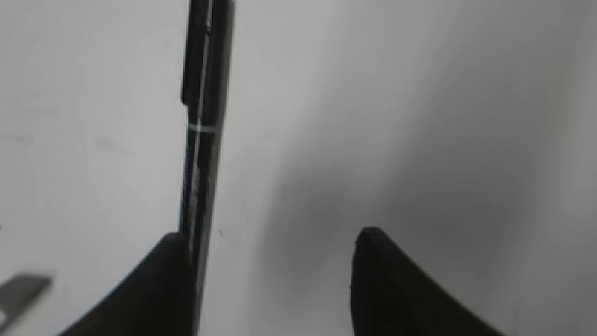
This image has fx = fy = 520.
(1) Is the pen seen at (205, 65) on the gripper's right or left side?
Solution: Left!
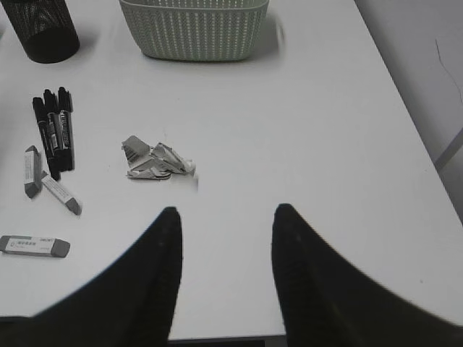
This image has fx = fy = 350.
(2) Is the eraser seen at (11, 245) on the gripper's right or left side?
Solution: Left!
